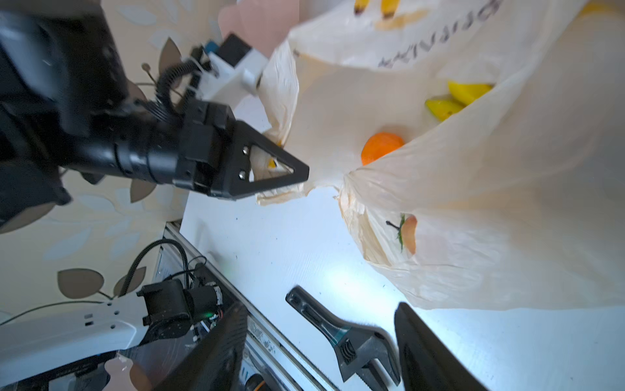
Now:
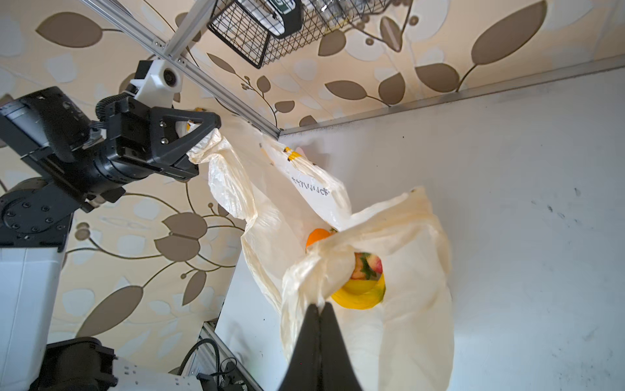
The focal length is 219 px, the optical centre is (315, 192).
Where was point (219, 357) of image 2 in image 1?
[186, 258]
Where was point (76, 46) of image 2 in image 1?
out of view
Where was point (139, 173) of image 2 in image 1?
moved
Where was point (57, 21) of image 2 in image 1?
out of view
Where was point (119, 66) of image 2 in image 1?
out of view
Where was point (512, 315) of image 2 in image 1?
out of view
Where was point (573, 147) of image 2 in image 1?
out of view
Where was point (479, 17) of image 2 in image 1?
out of view
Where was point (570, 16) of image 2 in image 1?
out of view
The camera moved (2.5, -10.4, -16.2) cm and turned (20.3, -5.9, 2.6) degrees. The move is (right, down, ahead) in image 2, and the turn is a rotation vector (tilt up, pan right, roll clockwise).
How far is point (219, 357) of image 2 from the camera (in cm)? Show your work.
Match in image 1: (186, 258)
Lens distortion: small, but non-square pixels can throw off triangulation
Estimated depth ≈ 66.2 cm
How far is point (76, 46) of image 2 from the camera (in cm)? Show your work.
Match in image 1: out of view, so can't triangulate
Estimated depth ≈ 57.4 cm
